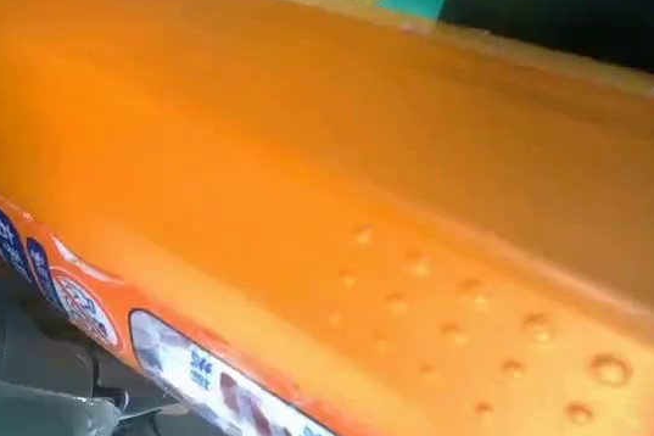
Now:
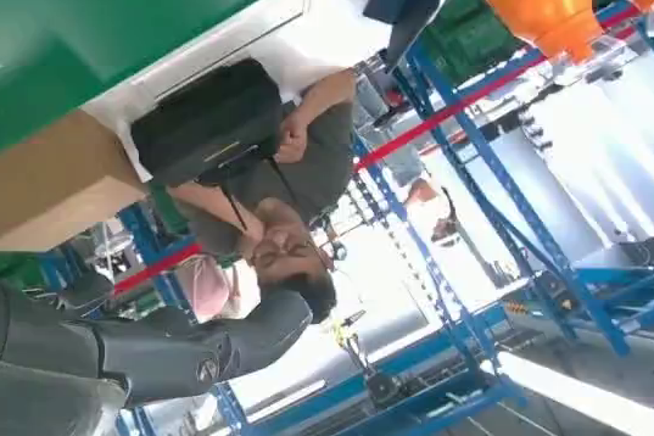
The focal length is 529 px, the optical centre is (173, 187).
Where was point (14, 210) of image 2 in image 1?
out of view
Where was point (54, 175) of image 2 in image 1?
out of view
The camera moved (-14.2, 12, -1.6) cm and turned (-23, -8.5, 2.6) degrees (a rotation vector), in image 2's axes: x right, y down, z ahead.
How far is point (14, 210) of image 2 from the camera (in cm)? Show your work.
Same point in image 1: out of view, so can't triangulate
Depth by eye ≈ 72.2 cm
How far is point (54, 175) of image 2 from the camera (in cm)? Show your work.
Same point in image 1: out of view, so can't triangulate
Depth by eye ≈ 72.2 cm
